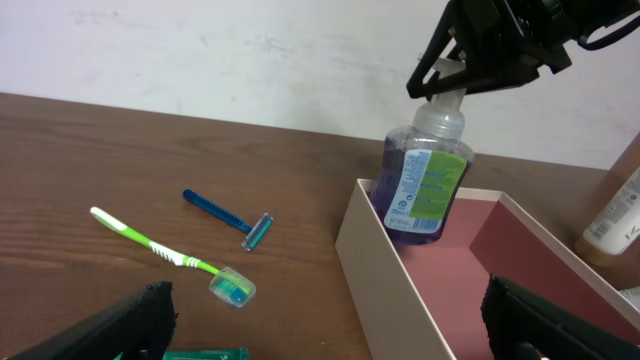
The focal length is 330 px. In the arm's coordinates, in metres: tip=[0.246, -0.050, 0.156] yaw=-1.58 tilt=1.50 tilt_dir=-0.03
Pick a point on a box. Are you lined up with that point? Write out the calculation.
Box: pixel (401, 306)
Where the gripper would land if lowered vertically: below the picture
Offset right in the picture ≈ 0.087 m
Offset up in the picture ≈ 0.093 m
Picture right, in the arm's axes = (cos(yaw), sin(yaw)) = (cos(-1.58), sin(-1.58)) = (-0.009, -1.000)
Picture up, in the arm's axes = (-sin(yaw), cos(yaw)) = (1.000, -0.009)
Move = offset right × picture right + offset up × picture up = 0.087 × (-0.009, -1.000) + 0.093 × (1.000, -0.009) = (0.092, -0.088) m
New position = tip + move = (0.246, -0.050) + (0.092, -0.088) = (0.338, -0.138) m
Distance to move = √(0.092² + (-0.088)²) = 0.127 m
Lined up (within 0.02 m)? 0.127 ≥ 0.02, so no
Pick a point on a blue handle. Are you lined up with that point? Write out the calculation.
Blue handle: pixel (192, 196)
Where the gripper would land if lowered vertically: below the picture
Offset right in the picture ≈ -0.114 m
Offset up in the picture ≈ 0.255 m
Picture right, in the arm's axes = (cos(yaw), sin(yaw)) = (cos(-1.58), sin(-1.58)) = (-0.009, -1.000)
Picture up, in the arm's axes = (-sin(yaw), cos(yaw)) = (1.000, -0.009)
Move = offset right × picture right + offset up × picture up = -0.114 × (-0.009, -1.000) + 0.255 × (1.000, -0.009) = (0.256, 0.112) m
New position = tip + move = (0.246, -0.050) + (0.256, 0.112) = (0.502, 0.062) m
Distance to move = √(0.256² + 0.112²) = 0.279 m
Lined up (within 0.02 m)? 0.279 ≥ 0.02, so no
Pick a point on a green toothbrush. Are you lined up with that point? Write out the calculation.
Green toothbrush: pixel (232, 286)
Where the gripper would land if lowered vertically: below the picture
Offset right in the picture ≈ -0.039 m
Offset up in the picture ≈ 0.137 m
Picture right, in the arm's axes = (cos(yaw), sin(yaw)) = (cos(-1.58), sin(-1.58)) = (-0.009, -1.000)
Picture up, in the arm's axes = (-sin(yaw), cos(yaw)) = (1.000, -0.009)
Move = offset right × picture right + offset up × picture up = -0.039 × (-0.009, -1.000) + 0.137 × (1.000, -0.009) = (0.137, 0.038) m
New position = tip + move = (0.246, -0.050) + (0.137, 0.038) = (0.383, -0.012) m
Distance to move = √(0.137² + 0.038²) = 0.142 m
Lined up (within 0.02 m)? 0.142 ≥ 0.02, so no
